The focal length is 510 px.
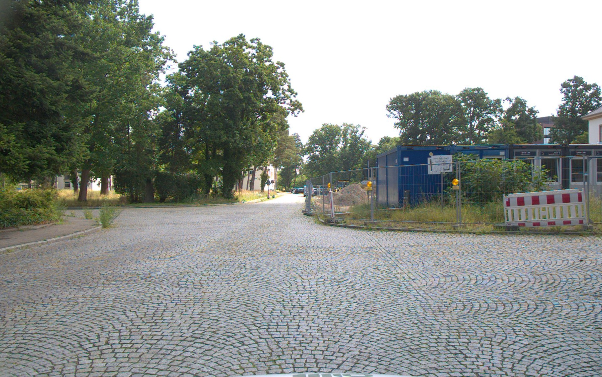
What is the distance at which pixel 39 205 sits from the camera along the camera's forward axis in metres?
22.8

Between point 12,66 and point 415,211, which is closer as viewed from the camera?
point 12,66

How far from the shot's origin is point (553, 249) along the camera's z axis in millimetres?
11471

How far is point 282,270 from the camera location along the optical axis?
30.9ft

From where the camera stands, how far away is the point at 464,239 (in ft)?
43.9

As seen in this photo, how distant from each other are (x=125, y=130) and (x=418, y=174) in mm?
37074

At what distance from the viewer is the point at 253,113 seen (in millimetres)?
57103

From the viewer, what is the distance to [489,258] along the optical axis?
413 inches

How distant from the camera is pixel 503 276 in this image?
28.3 feet

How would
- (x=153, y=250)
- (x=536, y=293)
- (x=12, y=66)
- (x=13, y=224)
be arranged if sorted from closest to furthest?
(x=536, y=293), (x=153, y=250), (x=12, y=66), (x=13, y=224)

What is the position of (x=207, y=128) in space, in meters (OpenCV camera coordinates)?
(-9.76, -5.39, 50.05)

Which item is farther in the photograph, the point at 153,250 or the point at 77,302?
the point at 153,250

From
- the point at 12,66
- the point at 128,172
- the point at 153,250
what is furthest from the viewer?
the point at 128,172

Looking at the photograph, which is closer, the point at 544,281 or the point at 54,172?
the point at 544,281

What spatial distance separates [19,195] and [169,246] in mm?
13594

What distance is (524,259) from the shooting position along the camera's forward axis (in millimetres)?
10268

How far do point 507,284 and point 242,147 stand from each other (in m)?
47.3

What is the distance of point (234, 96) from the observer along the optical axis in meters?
49.3

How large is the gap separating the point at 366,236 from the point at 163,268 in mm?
7213

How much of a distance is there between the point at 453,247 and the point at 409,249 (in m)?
1.10

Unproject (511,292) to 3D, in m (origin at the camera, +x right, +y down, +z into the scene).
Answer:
(3.05, 1.51, 7.51)

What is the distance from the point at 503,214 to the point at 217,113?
142 feet

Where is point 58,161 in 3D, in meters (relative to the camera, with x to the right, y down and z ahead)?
(-8.49, -0.76, 17.38)
